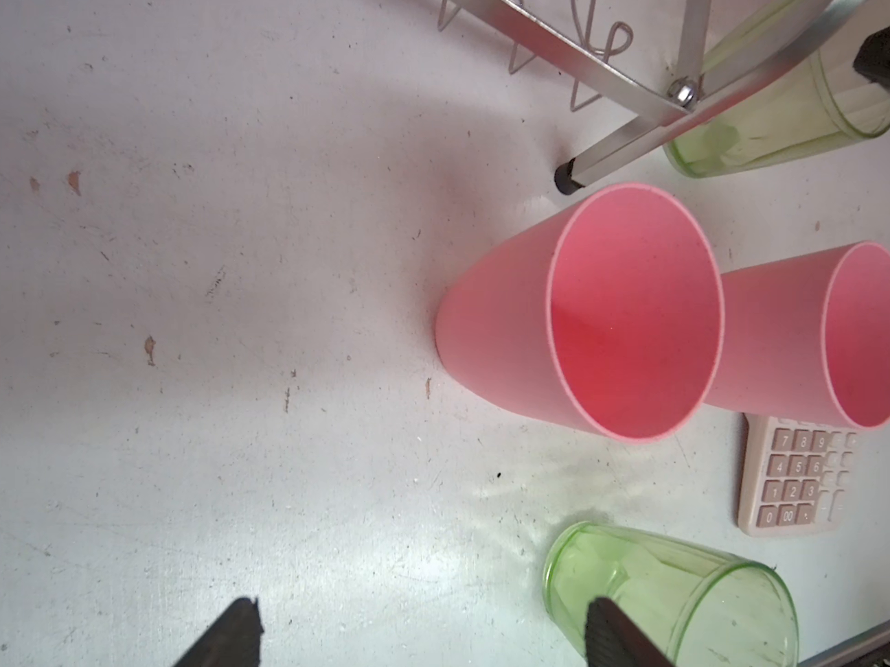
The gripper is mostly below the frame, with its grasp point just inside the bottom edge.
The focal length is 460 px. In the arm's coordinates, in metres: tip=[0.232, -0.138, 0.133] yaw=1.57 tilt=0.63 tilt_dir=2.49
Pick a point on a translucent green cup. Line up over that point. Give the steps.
Translucent green cup: pixel (654, 571)
Spot straight below the gripper: (304, 493)
Gap right in the image ≈ 0.139 m
Gap up in the image ≈ -0.031 m
Image right, in the arm's axes = (cos(yaw), sin(yaw)) = (cos(1.57), sin(1.57)) = (0.001, 1.000)
Image up, in the arm's axes = (-sin(yaw), cos(yaw)) = (-1.000, 0.001)
Move = gap right * image right + gap up * image up = 0.139 * (0.001, 1.000) + (-0.031) * (-1.000, 0.001) = (0.031, 0.139) m
Goal = tip + move = (0.232, -0.138) + (0.031, 0.139) = (0.263, 0.001) m
Distance to move = sqrt(0.031^2 + 0.139^2) = 0.142 m
Lined up already (within 0.02 m)? 0.142 >= 0.02, so no
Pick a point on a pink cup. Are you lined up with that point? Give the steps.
Pink cup: pixel (544, 357)
Spot straight below the gripper: (304, 493)
Gap right in the image ≈ 0.053 m
Gap up in the image ≈ 0.054 m
Image right, in the arm's axes = (cos(yaw), sin(yaw)) = (cos(1.57), sin(1.57)) = (0.001, 1.000)
Image up, in the arm's axes = (-sin(yaw), cos(yaw)) = (-1.000, 0.001)
Move = gap right * image right + gap up * image up = 0.053 * (0.001, 1.000) + 0.054 * (-1.000, 0.001) = (-0.054, 0.053) m
Goal = tip + move = (0.232, -0.138) + (-0.054, 0.053) = (0.178, -0.085) m
Distance to move = sqrt((-0.054)^2 + 0.053^2) = 0.076 m
Lined up (within 0.02 m)? 0.076 >= 0.02, so no
